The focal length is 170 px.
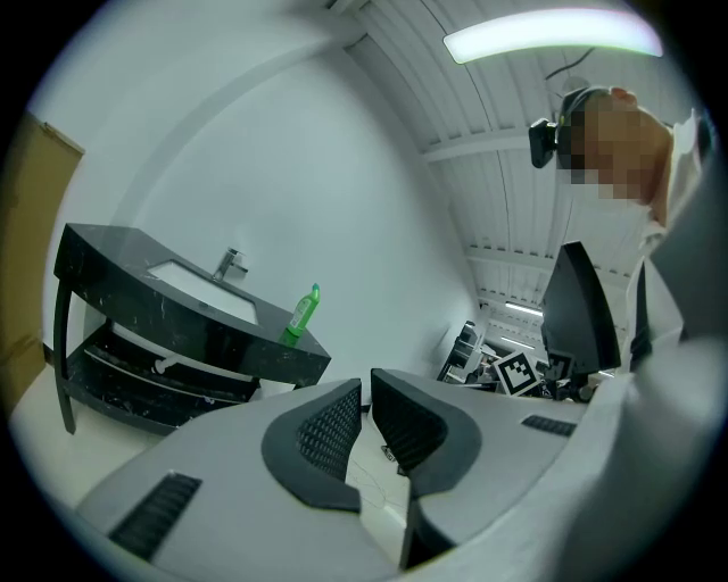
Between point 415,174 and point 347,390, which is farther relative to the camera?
point 415,174

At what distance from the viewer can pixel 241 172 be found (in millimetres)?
653

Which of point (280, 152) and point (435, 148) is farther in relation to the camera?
point (435, 148)

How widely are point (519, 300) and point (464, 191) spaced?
2854mm

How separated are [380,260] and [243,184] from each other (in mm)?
1063

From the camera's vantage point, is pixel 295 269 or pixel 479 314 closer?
pixel 295 269

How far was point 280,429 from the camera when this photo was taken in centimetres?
5.0

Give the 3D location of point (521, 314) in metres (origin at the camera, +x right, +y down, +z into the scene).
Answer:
(3.885, 0.630, 3.385)

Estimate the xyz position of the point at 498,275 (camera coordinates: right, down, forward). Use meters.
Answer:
(2.513, -0.253, 2.758)

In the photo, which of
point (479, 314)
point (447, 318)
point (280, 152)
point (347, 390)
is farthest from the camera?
point (479, 314)

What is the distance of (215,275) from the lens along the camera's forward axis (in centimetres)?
65.6

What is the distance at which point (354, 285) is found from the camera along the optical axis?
1.274 meters

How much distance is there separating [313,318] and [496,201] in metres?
2.260

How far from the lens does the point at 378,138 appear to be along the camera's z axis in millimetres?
1078

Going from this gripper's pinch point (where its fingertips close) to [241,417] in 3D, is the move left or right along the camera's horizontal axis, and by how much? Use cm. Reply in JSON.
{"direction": "left", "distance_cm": 5.9}

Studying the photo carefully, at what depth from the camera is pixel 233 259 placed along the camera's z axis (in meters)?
0.747

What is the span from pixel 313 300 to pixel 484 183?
2.072 m

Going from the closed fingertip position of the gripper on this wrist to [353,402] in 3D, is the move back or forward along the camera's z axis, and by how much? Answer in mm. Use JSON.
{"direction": "back", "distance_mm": 22}

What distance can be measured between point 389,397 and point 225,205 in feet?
3.338

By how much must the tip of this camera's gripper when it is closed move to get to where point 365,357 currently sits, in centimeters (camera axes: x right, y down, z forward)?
(-0.4, 59.1, 143.8)

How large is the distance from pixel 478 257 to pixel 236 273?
3015 millimetres

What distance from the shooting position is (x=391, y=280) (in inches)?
60.09

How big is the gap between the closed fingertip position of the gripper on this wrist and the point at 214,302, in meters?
0.671

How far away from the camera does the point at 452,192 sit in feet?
6.020

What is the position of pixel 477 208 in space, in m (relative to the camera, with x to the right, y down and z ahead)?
(1.413, -1.020, 1.832)

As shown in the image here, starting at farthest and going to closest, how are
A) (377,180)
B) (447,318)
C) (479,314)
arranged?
(479,314) > (447,318) > (377,180)

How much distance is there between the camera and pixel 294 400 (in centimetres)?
7.2
